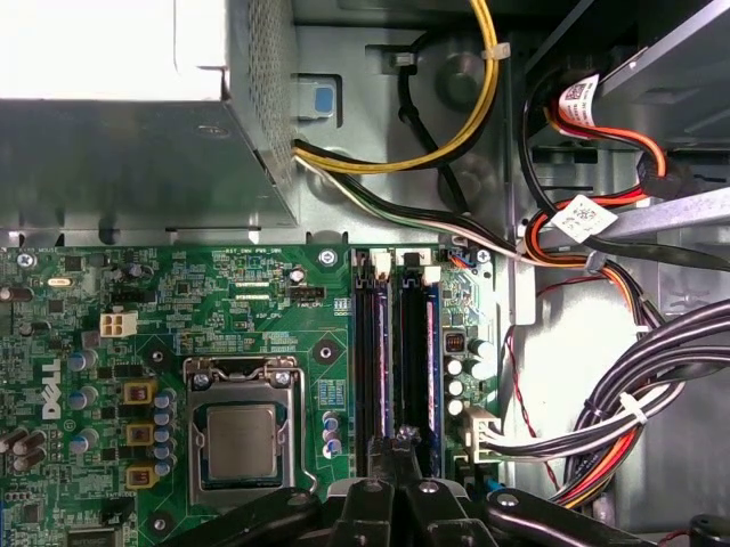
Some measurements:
Find the processor socket and give the pixel.
(242, 439)
Do you have the white end clips in sight?
Yes.
Where in the image can you see the green motherboard?
(172, 309)
